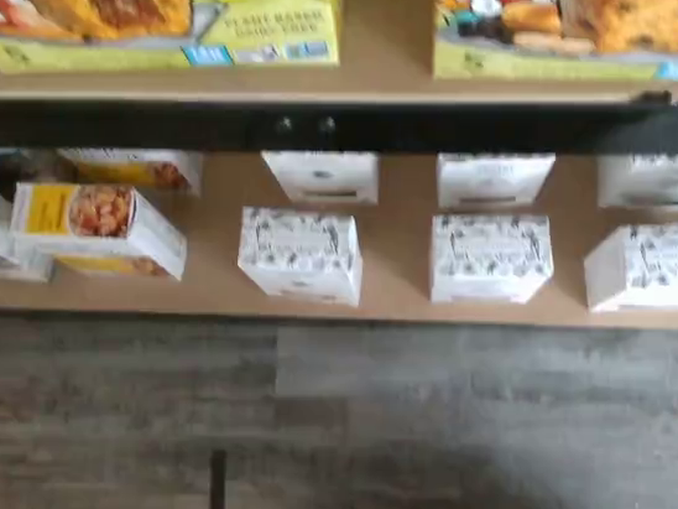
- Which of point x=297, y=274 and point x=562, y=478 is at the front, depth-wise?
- Point x=297, y=274.
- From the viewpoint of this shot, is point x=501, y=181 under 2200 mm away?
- Yes.
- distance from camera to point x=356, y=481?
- 980 mm.
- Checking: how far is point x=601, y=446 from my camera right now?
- 960 mm.
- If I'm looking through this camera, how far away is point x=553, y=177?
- 983 mm.
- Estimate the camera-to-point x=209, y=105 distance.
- 343 mm.
